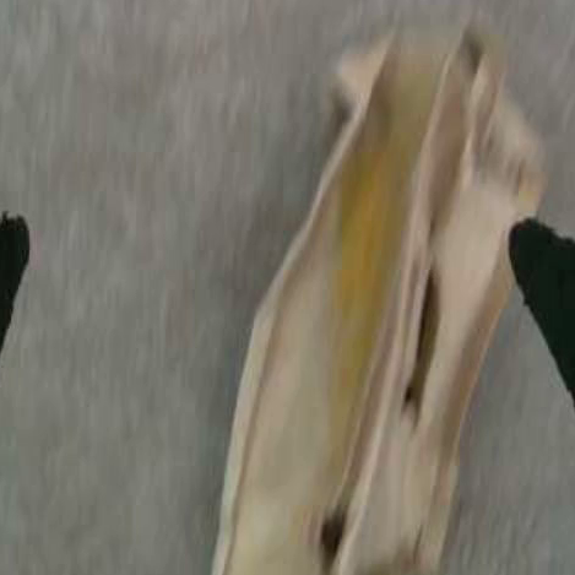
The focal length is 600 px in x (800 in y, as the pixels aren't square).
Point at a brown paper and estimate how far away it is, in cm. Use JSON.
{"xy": [378, 315], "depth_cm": 18.8}
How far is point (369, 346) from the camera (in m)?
0.189
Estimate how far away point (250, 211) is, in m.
0.247
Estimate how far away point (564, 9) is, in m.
0.243
